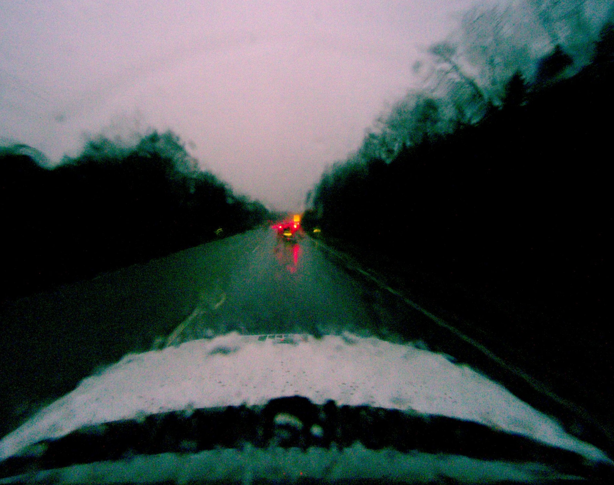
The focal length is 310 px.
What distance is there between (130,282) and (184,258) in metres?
4.83

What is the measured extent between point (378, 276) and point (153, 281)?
5936mm

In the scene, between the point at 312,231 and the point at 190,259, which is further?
the point at 312,231

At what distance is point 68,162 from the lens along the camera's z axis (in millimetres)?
15967

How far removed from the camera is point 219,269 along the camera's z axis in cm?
947

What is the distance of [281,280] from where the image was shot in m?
7.65

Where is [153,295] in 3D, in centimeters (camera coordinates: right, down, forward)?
(-322, 110, 621)

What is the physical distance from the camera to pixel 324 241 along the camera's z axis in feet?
73.9

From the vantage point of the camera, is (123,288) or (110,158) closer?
(123,288)

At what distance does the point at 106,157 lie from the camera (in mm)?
18306

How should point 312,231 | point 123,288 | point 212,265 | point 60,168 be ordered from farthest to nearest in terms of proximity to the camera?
point 312,231
point 60,168
point 212,265
point 123,288

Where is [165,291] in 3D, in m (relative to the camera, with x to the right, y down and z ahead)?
(-3.13, 1.06, 6.58)

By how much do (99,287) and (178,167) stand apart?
25.6 m

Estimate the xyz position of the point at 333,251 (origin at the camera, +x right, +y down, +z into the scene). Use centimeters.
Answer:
(125, 40, 1516)

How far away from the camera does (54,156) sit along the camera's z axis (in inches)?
630

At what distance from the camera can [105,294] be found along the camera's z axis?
20.6 feet

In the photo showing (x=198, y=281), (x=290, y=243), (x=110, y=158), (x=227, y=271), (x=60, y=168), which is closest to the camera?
(x=198, y=281)

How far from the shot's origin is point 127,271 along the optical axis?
931cm

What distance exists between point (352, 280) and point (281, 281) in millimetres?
1760

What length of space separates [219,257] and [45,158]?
9993 mm

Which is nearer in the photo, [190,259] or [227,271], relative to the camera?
[227,271]

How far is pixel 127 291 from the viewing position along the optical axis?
6.57 m

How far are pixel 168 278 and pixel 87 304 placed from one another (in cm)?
254
